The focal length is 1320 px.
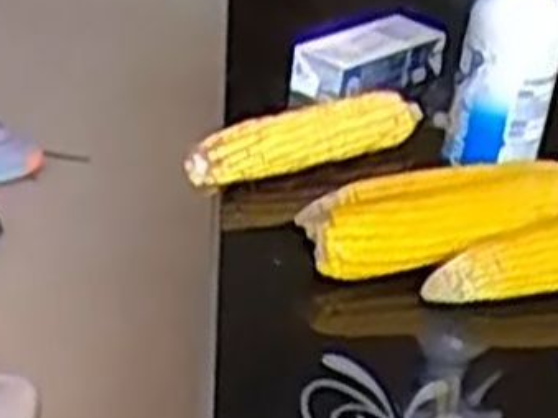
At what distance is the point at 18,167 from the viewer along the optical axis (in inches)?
71.38

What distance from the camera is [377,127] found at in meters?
0.98

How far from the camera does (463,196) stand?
862 millimetres

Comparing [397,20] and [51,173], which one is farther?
[51,173]

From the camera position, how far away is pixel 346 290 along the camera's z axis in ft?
2.74

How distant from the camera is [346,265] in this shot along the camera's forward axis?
828mm

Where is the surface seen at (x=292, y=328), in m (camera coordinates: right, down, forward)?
(0.008, 0.075, 0.830)

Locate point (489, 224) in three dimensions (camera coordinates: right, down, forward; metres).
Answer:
(0.132, 0.010, 0.846)

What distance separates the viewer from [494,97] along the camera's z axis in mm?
928

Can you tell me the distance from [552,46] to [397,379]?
25.0cm

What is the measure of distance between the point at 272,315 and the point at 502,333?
149 millimetres

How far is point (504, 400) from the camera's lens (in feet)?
3.53

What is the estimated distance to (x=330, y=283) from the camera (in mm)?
832

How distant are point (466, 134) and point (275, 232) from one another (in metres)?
0.15

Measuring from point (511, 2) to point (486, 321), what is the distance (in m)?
0.22

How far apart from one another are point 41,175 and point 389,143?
3.052 feet

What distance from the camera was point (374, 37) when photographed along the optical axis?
1.12m

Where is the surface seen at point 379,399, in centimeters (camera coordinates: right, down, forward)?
(5.6, 10.6, 74.8)

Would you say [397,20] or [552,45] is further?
[397,20]

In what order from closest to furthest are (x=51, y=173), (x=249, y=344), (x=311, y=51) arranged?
(x=249, y=344), (x=311, y=51), (x=51, y=173)

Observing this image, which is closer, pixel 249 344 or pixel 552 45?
pixel 249 344

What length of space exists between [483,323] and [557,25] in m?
0.21

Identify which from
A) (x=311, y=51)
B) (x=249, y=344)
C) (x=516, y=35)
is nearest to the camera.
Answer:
(x=249, y=344)
